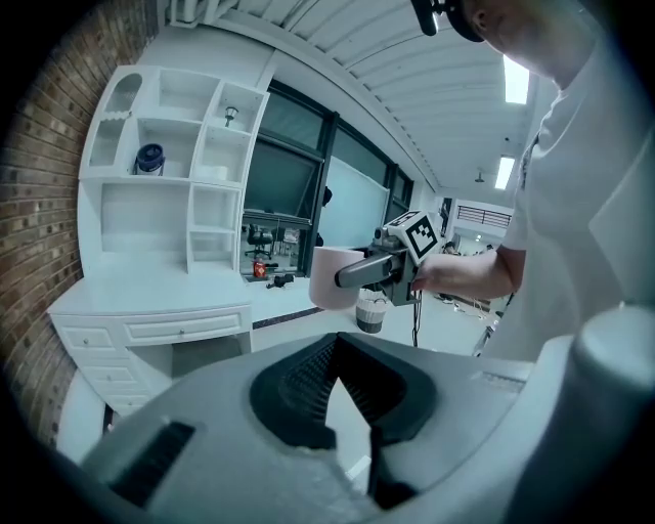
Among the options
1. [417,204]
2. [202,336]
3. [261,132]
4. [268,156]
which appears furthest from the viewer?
[417,204]

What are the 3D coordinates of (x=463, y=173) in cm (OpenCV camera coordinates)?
(284.2, -188.7, 242.1)

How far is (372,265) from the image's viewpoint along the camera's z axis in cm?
21.0

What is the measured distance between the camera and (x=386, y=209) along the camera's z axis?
2.860 meters

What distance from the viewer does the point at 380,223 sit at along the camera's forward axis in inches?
114.69

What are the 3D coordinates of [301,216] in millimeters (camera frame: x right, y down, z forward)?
(-350, -554, 1831)

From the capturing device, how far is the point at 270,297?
4.831 ft

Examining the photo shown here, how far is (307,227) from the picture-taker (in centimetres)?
185.3

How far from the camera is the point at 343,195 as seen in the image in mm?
2134

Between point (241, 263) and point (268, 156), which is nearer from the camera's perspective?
point (268, 156)

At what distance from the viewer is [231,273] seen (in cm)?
84.0

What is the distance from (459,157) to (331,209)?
2.603 meters

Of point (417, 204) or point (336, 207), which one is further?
point (417, 204)

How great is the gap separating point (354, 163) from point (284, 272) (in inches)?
75.56

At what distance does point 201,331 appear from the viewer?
50.7 cm

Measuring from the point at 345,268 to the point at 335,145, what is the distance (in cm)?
225.3

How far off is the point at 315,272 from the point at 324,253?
0.033 meters

